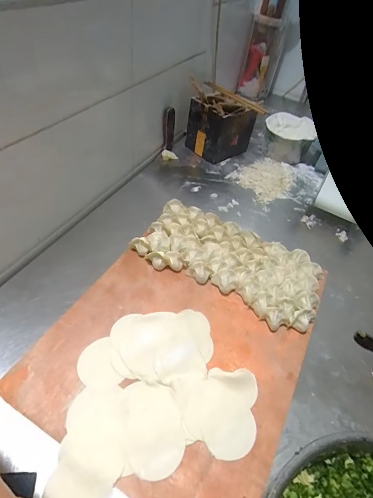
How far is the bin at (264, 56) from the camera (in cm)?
110.1
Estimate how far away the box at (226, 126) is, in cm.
83.9
